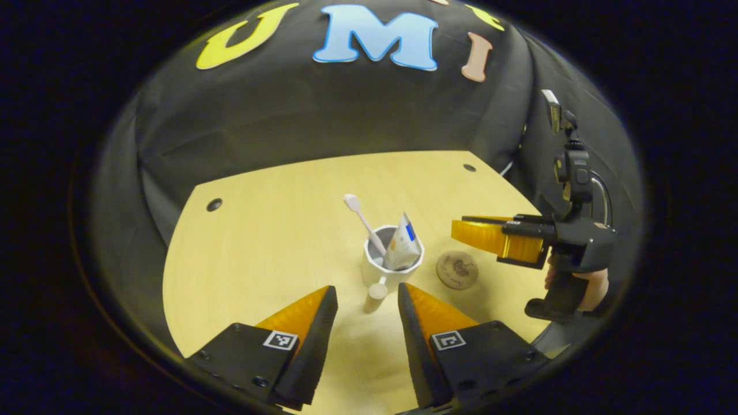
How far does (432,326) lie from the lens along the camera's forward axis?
80 mm

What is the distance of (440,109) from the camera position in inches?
24.30

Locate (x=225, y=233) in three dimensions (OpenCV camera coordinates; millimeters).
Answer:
(-354, 63, 352)

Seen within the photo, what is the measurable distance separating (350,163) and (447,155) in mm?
455

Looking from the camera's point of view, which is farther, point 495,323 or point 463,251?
point 463,251

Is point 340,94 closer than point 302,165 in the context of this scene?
Yes

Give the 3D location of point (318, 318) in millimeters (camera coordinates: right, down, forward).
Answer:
(-31, 76, 93)

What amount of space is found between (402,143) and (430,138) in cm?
14.2

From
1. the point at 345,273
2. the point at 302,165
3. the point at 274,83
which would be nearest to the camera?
the point at 345,273

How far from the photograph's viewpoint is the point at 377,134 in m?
0.633

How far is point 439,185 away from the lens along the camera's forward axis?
548 mm

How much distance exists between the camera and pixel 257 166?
1.830 feet

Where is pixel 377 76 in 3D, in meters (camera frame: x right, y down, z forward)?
(0.031, -0.503, 0.457)

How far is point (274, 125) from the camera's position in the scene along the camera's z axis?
1.575 feet

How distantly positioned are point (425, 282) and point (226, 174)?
73.3cm

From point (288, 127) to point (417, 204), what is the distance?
1.594 feet

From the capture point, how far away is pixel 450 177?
599 millimetres

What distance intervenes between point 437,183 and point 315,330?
1.848 feet

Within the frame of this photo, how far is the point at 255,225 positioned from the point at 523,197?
94.1 cm

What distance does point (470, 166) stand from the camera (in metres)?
0.691

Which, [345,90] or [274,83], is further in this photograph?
[345,90]

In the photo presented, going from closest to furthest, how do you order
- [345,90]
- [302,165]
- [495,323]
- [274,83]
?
1. [495,323]
2. [274,83]
3. [345,90]
4. [302,165]

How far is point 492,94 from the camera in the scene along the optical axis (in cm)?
58.4
